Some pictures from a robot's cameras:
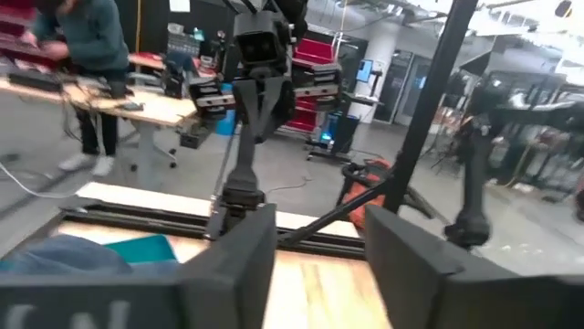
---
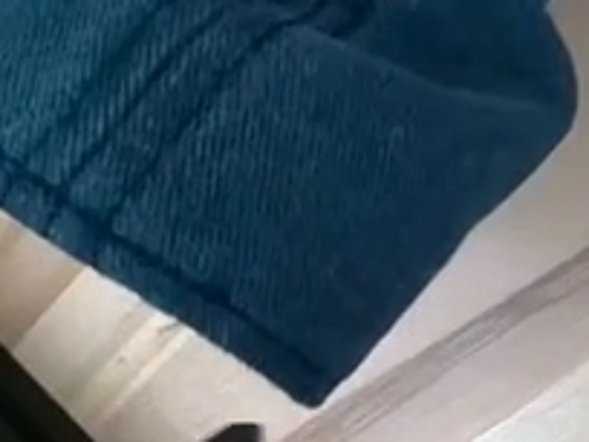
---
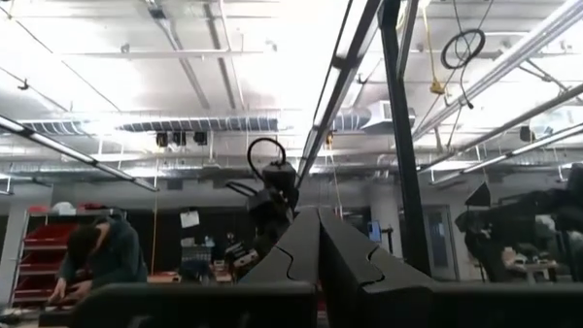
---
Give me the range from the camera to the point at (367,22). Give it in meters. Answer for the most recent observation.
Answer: About 1.73 meters.
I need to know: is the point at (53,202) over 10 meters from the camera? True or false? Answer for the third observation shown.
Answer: False
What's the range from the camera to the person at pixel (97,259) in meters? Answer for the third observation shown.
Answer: It's 2.34 meters away.
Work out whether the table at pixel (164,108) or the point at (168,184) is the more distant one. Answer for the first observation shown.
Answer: I'd go with the point at (168,184).
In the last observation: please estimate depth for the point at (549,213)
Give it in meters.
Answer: It's about 0.70 meters away.
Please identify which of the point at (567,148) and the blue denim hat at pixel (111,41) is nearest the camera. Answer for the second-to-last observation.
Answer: Closer: the blue denim hat at pixel (111,41)
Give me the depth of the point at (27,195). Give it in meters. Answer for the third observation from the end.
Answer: 2.14 meters from the camera.
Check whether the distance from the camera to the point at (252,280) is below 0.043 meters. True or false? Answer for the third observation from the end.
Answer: False
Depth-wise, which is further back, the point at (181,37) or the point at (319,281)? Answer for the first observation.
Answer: The point at (181,37) is the more distant one.
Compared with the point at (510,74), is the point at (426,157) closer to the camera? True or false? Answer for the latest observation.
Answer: False
